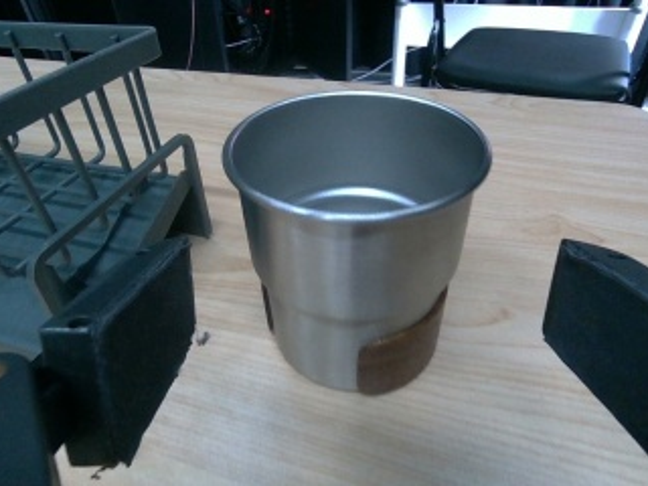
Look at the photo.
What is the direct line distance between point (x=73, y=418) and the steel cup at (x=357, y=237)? 6.7 centimeters
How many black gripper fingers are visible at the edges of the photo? There are two black gripper fingers visible.
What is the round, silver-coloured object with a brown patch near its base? It is a metal cup.
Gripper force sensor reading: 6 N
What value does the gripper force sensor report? The gripper force sensor reports 6 N.
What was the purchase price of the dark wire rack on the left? The price of the rack cannot be determined from the photo.
